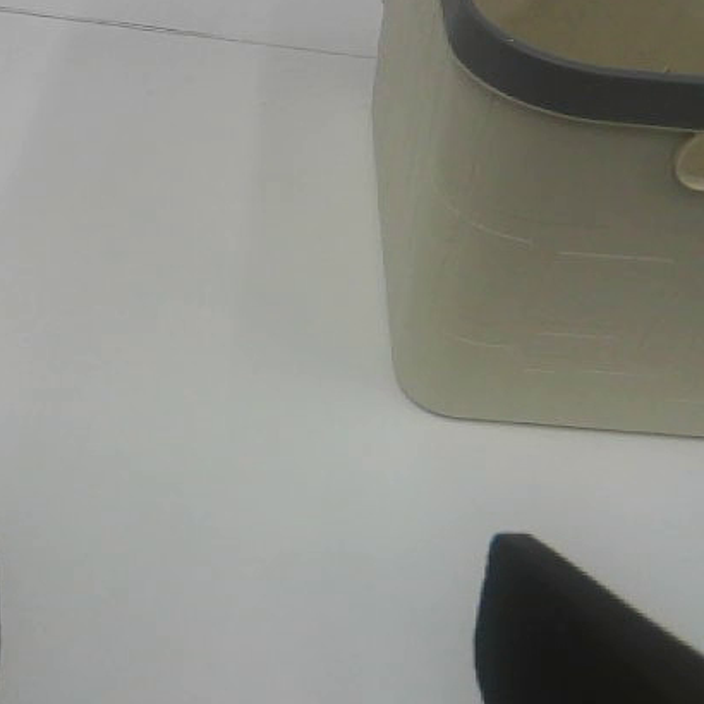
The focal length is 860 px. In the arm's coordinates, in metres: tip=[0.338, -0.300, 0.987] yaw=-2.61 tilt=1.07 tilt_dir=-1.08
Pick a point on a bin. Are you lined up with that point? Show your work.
Bin: at (565, 246)
Spot straight below the gripper: below the image
Gap right in the image ~ 0.147 m
Gap up in the image ~ 0.210 m
Image right, in the arm's axes = (cos(yaw), sin(yaw)) = (cos(-2.61), sin(-2.61)) = (-0.862, -0.507)
Image up, in the arm's axes = (-sin(yaw), cos(yaw)) = (0.507, -0.862)
Move = gap right * image right + gap up * image up = 0.147 * (-0.862, -0.507) + 0.210 * (0.507, -0.862) = (-0.020, -0.256) m
Target = tip + move = (0.338, -0.300) + (-0.020, -0.256) = (0.318, -0.556) m
Distance to move = sqrt((-0.020)**2 + (-0.256)**2) = 0.257 m
Lined up (within 0.02 m)? 0.257 >= 0.02, so no
